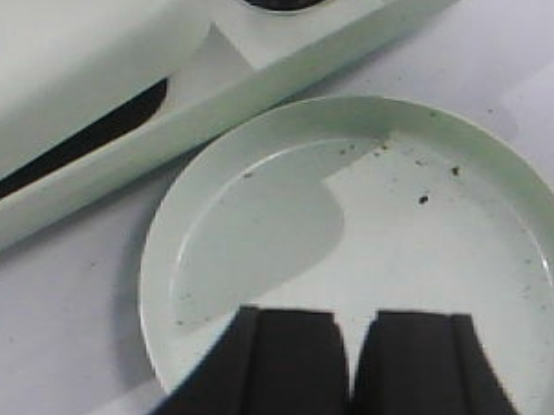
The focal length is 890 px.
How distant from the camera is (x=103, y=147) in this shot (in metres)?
0.349

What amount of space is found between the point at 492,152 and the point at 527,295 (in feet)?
0.222

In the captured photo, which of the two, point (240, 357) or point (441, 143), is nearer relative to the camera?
point (240, 357)

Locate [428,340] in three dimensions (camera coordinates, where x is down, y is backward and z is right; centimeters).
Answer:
(1.5, -10.1, 1.7)

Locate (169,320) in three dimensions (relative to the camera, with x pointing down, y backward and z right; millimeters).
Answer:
(45, -369, -43)

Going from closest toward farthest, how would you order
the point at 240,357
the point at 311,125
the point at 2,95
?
the point at 240,357 < the point at 2,95 < the point at 311,125

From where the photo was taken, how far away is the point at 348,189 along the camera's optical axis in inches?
15.94

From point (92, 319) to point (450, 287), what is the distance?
149 millimetres

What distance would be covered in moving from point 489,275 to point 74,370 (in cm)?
17.5

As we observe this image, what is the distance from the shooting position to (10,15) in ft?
1.032

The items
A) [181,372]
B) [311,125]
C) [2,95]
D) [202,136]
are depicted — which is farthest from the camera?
[311,125]

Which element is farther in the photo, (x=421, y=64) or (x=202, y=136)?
(x=421, y=64)

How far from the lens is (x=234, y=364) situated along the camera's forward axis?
0.313ft

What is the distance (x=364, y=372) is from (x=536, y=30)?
0.400 meters

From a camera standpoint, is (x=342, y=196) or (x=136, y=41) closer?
(x=136, y=41)

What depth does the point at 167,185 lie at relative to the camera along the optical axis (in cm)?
40.9

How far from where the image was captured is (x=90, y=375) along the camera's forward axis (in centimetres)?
36.5

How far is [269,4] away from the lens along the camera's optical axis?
1.269ft

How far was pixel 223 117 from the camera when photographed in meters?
0.385

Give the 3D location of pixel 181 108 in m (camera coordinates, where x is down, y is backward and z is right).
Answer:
(-0.039, -0.360, -0.038)

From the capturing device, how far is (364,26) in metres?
0.394

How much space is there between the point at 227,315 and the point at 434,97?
0.154 metres

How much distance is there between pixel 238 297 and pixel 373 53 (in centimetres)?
15.2
